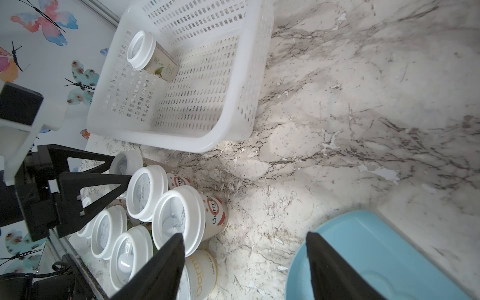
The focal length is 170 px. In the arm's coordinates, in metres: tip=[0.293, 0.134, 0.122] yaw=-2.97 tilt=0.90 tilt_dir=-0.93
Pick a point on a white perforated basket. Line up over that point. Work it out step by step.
White perforated basket: pixel (195, 111)
Spot straight below the gripper: (293, 225)
Offset right in the image ≈ -0.166 m
Offset up in the image ≈ 0.179 m
Image right, in the arm's axes = (cos(yaw), sin(yaw)) = (cos(-2.97), sin(-2.97)) = (-0.985, -0.171)
Image up, in the arm's axes = (-sin(yaw), cos(yaw)) = (0.171, -0.985)
Move = offset right × image right + offset up × image up = -0.166 × (-0.985, -0.171) + 0.179 × (0.171, -0.985) = (0.194, -0.148) m
New position = tip + move = (0.293, 0.134) + (0.194, -0.148) = (0.487, -0.014) m
Distance to move = √(0.194² + (-0.148)²) = 0.244 m
Lined up before moving (within 0.02 m)? 0.244 ≥ 0.02, so no
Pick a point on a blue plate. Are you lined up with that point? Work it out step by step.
Blue plate: pixel (380, 255)
Spot straight below the gripper: (293, 225)
Offset right in the image ≈ 0.075 m
Offset up in the image ≈ -0.018 m
Image right, in the arm's axes = (cos(yaw), sin(yaw)) = (cos(-2.97), sin(-2.97)) = (-0.985, -0.171)
Image up, in the arm's axes = (-sin(yaw), cos(yaw)) = (0.171, -0.985)
Move = offset right × image right + offset up × image up = 0.075 × (-0.985, -0.171) + (-0.018) × (0.171, -0.985) = (-0.077, 0.005) m
New position = tip + move = (0.293, 0.134) + (-0.077, 0.005) = (0.216, 0.139) m
Distance to move = √((-0.077)² + 0.005²) = 0.077 m
Lined up (within 0.02 m)? 0.077 ≥ 0.02, so no
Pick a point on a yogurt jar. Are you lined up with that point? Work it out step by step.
Yogurt jar: pixel (147, 56)
Spot straight below the gripper: (293, 225)
Offset right in the image ≈ -0.226 m
Offset up in the image ≈ 0.266 m
Image right, in the arm's axes = (cos(yaw), sin(yaw)) = (cos(-2.97), sin(-2.97)) = (-0.985, -0.171)
Image up, in the arm's axes = (-sin(yaw), cos(yaw)) = (0.171, -0.985)
Move = offset right × image right + offset up × image up = -0.226 × (-0.985, -0.171) + 0.266 × (0.171, -0.985) = (0.268, -0.223) m
New position = tip + move = (0.293, 0.134) + (0.268, -0.223) = (0.561, -0.089) m
Distance to move = √(0.268² + (-0.223)²) = 0.349 m
Lined up (within 0.02 m)? 0.349 ≥ 0.02, so no
